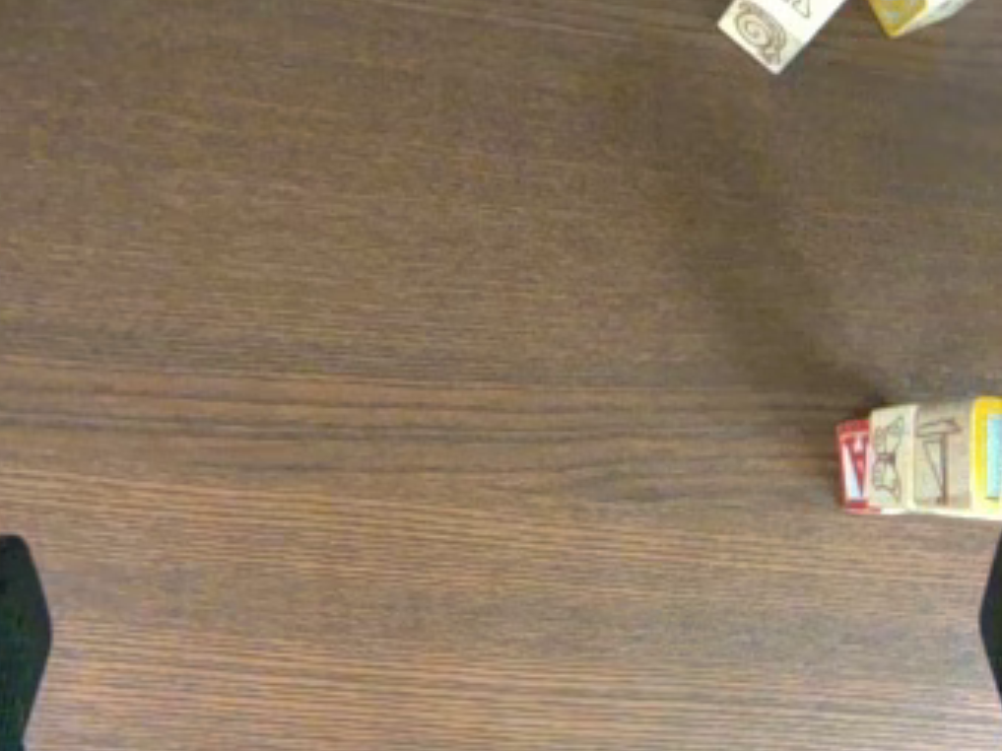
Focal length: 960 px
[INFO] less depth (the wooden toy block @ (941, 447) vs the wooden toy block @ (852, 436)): wooden toy block @ (941, 447)
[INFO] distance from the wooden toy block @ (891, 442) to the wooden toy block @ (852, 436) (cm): 3.7
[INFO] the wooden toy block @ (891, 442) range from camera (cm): 28.9
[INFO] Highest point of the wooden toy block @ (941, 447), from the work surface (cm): 8.3
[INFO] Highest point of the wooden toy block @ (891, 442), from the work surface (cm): 5.4
